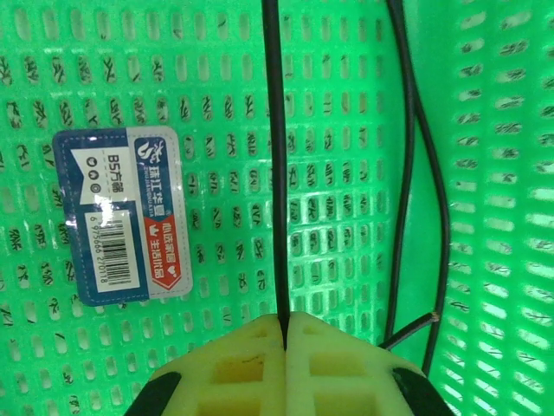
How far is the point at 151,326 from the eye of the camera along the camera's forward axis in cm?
11.3

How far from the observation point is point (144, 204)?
0.339 ft

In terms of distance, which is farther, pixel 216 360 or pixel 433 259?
pixel 433 259

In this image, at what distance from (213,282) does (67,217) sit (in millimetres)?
49

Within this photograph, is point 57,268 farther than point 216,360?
Yes

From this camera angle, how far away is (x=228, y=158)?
10.8 cm

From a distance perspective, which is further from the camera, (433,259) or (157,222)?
(433,259)

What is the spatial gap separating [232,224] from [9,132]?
6.8 centimetres

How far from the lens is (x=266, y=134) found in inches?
4.29

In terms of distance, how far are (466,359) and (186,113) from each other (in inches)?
5.06

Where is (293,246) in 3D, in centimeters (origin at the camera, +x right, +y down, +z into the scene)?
(0.5, 1.3, 11.8)

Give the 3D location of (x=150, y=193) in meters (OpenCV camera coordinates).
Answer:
(-0.040, -0.005, 0.103)

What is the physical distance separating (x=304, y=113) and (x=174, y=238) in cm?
5.8

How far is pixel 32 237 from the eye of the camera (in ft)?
0.33

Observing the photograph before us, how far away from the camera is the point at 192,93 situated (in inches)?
4.01

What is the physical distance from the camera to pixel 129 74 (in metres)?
0.10

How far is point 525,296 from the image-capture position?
9.9cm

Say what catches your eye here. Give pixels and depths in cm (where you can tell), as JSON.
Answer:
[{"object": "blue sticker", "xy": [121, 216], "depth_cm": 10.2}, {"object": "black cable", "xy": [275, 173]}]
